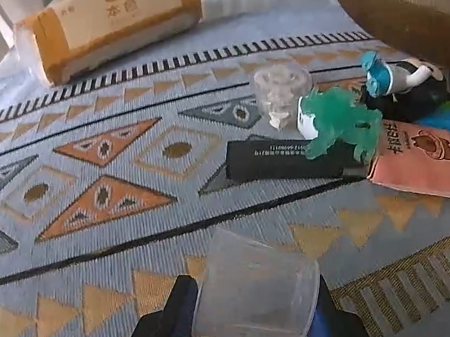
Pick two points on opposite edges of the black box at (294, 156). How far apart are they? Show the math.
Actual size ≈ 2.2 cm
Edge pixels: (294, 140), (296, 179)
Size in pixels = √((296 - 294)² + (179 - 140)²) = 39 px
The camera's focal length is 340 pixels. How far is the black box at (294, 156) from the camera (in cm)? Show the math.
Depth = focal length · actual size / size in pixels = 340 · 2.2 / 39 = 19.2 cm
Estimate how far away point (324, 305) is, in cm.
9.7
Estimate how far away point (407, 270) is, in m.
0.144
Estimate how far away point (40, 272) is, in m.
0.149
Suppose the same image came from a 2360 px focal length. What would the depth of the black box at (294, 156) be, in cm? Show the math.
Depth = focal length · actual size / size in pixels = 2360 · 2.2 / 39 = 133.1 cm
